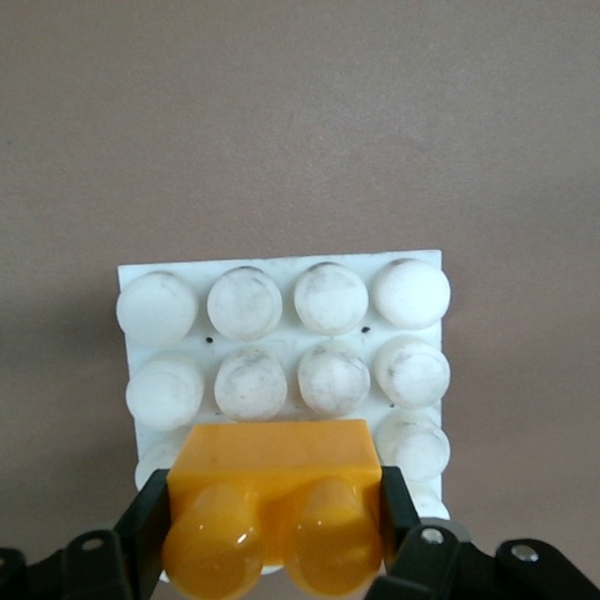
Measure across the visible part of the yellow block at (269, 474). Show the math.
Physical span ≈ 4.5 cm
Edge pixels: (268, 423), (273, 565)
Span in pixels = √((273 - 268)² + (565 - 423)²) = 142 px
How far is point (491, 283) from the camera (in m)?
0.20
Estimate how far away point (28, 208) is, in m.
0.18
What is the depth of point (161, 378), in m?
0.18
